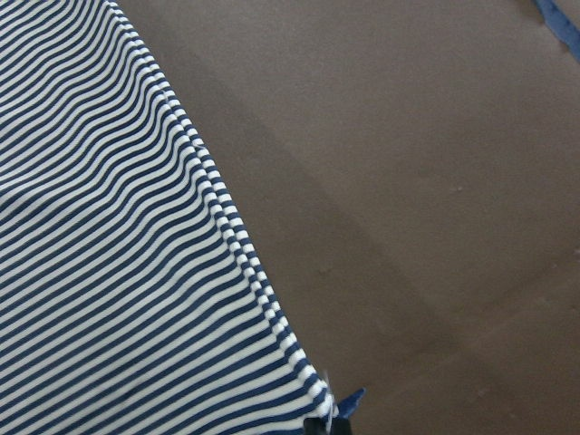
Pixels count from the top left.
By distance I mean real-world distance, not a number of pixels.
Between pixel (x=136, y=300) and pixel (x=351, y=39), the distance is 17cm.
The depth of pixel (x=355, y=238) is 21cm.
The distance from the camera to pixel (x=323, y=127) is 22cm.
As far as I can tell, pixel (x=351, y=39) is 22cm from the camera.
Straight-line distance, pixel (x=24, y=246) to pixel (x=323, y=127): 16cm.
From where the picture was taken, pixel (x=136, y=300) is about 19cm away.
